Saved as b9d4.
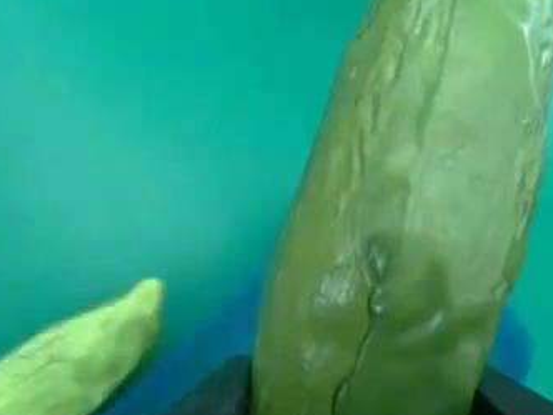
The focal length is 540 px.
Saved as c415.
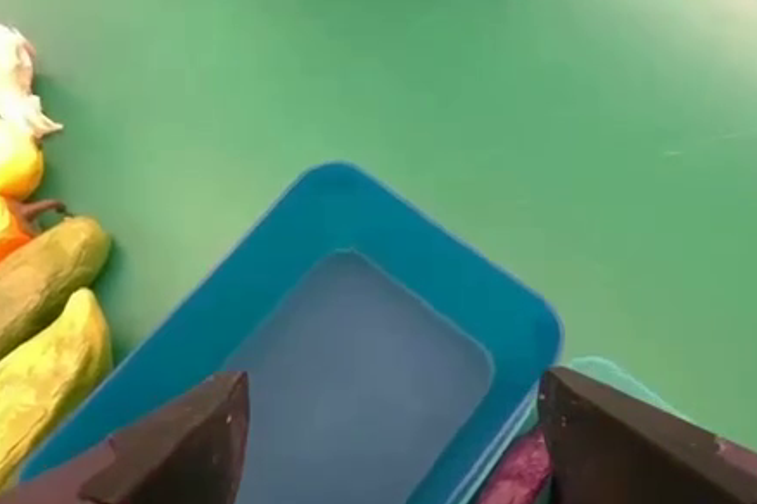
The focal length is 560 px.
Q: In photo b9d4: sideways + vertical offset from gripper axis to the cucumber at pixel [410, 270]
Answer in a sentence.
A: The horizontal and vertical correction to target the cucumber at pixel [410, 270] is 6mm right and 30mm up.
